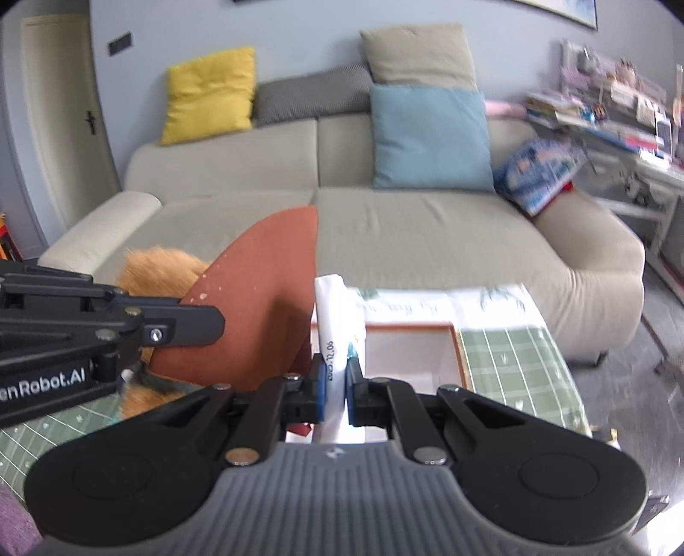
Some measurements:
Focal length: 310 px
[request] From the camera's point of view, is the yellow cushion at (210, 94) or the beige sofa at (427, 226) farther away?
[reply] yellow cushion
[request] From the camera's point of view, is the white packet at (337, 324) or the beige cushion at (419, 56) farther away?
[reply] beige cushion
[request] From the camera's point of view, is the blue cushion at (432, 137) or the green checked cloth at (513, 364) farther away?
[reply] blue cushion
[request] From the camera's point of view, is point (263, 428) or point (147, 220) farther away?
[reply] point (147, 220)
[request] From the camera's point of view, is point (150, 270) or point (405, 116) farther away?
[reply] point (405, 116)
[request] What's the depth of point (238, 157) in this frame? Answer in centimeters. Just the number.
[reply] 116.4
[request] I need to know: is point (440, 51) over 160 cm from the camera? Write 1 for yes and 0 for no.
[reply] 0
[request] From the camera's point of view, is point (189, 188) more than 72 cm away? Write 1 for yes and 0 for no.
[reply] 1
